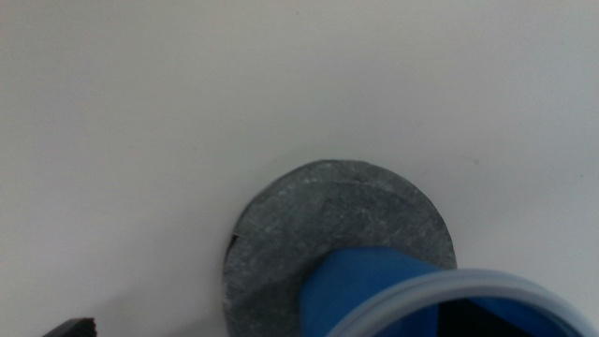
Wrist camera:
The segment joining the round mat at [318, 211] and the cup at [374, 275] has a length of 0.03 metres.
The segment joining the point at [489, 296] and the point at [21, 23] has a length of 0.20 metres.
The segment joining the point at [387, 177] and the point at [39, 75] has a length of 0.13 metres.
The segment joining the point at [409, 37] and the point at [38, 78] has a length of 0.13 metres.
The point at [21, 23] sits 0.14 metres from the camera.
